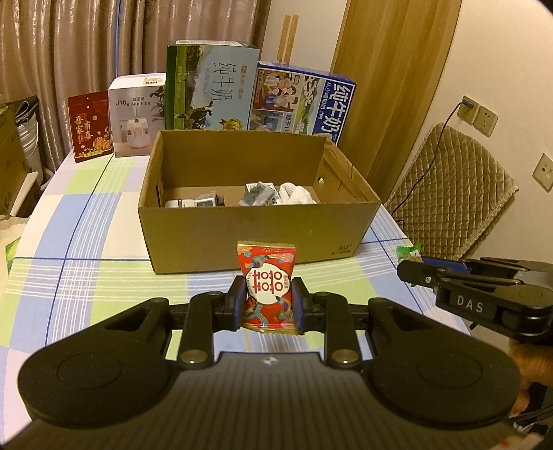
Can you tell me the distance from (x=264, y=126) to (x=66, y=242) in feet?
1.806

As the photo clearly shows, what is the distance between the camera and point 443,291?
13.4cm

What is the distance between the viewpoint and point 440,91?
78.1 centimetres

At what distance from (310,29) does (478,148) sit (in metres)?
0.724

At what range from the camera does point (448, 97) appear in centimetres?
75.3

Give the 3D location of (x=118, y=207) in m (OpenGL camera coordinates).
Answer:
(-0.294, 0.022, -0.437)

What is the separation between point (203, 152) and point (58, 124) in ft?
4.631

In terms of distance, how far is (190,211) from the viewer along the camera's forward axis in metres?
0.287

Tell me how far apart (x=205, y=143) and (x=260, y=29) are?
1203mm

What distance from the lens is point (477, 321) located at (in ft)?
0.342

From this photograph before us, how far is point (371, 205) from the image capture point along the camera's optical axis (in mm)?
361

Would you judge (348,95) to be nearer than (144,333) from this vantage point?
No

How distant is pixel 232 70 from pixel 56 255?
1.683ft

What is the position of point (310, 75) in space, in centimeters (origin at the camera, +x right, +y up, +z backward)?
(10.3, 36.8, -58.3)

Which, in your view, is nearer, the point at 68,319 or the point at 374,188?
the point at 68,319

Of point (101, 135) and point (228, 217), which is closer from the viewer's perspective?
point (228, 217)

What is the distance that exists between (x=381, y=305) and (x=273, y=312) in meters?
0.070

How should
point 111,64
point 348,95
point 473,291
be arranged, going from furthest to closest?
1. point 111,64
2. point 348,95
3. point 473,291

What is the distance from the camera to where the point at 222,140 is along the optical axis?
0.460 m

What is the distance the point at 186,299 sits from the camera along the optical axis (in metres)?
0.338

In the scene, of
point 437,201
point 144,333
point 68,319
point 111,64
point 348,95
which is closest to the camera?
point 144,333

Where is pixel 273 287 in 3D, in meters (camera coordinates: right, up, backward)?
(0.002, -0.040, -0.151)

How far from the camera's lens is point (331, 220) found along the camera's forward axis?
0.359 m
